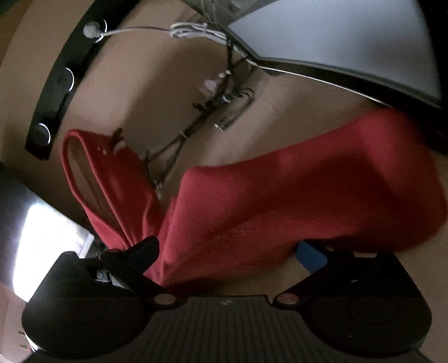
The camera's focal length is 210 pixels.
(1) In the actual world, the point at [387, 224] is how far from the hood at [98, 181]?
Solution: 36.6 cm
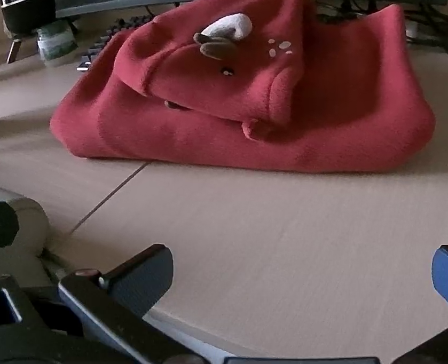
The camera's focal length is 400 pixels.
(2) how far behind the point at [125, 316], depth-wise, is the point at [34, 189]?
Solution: 28.4 cm
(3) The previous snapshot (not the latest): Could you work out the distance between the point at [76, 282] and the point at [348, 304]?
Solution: 9.0 cm
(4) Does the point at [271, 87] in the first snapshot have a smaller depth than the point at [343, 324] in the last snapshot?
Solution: nope
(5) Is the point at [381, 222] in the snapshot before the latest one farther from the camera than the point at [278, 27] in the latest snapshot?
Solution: nope
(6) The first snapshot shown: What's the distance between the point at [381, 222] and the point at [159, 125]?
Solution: 43.3 cm
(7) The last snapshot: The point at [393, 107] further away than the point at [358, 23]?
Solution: nope
